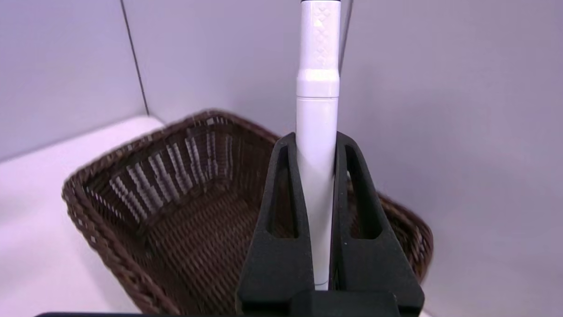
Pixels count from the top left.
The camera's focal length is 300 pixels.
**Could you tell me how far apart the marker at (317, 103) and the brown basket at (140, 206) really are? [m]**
approximately 0.305 m

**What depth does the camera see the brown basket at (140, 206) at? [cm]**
approximately 34.3 cm

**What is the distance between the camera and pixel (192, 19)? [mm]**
approximately 371 mm

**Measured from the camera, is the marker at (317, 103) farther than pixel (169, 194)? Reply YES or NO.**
NO

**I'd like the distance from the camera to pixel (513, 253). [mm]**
approximately 217 mm

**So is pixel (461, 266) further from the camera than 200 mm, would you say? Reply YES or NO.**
YES

